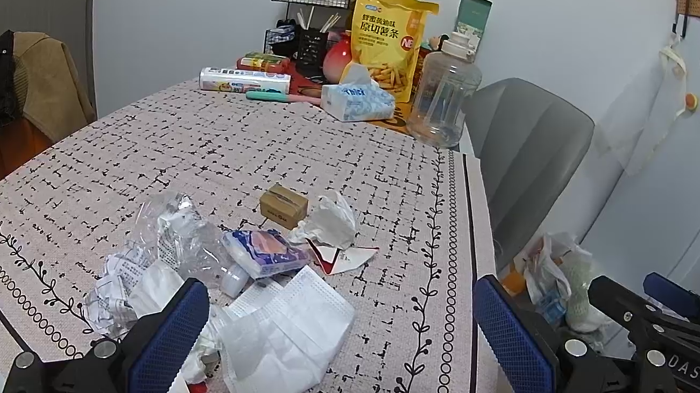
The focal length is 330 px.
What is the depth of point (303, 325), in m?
0.231
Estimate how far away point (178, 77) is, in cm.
129.4
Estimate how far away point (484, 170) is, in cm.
94.7
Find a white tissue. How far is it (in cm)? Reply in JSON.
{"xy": [329, 222], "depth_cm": 32.0}
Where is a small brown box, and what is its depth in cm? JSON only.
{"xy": [281, 203], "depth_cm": 35.5}
